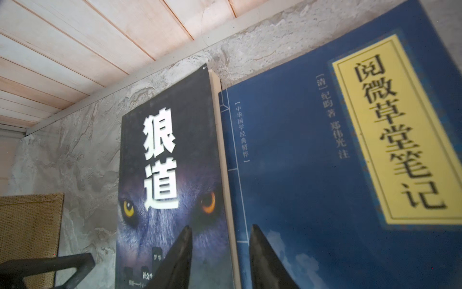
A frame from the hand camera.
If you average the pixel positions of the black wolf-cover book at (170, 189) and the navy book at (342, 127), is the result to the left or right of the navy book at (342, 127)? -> left
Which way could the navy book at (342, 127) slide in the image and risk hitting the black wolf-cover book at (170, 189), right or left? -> left
